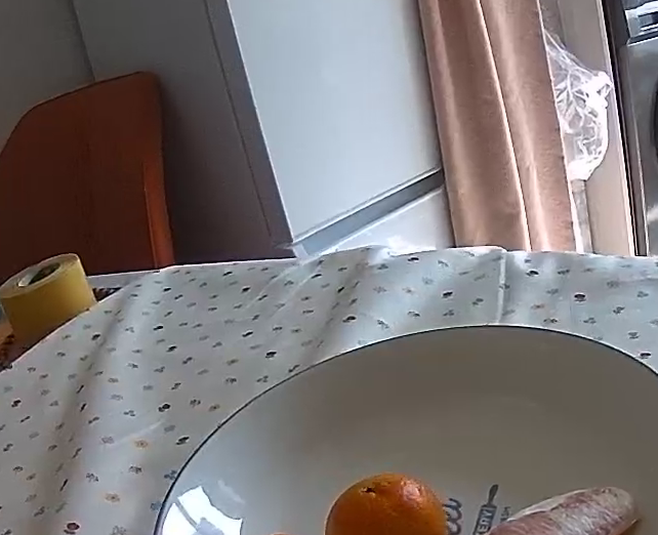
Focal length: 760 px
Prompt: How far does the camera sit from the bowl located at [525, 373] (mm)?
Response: Roughly 328 millimetres.

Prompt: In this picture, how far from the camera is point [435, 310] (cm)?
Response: Roughly 47.3 centimetres.

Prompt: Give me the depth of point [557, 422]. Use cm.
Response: Roughly 30.7 centimetres from the viewpoint.

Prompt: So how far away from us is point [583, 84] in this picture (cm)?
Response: Roughly 142.4 centimetres.

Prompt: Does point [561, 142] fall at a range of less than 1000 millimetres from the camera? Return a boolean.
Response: False

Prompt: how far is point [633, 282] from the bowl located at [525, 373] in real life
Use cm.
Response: About 15.2 centimetres, straight-line.

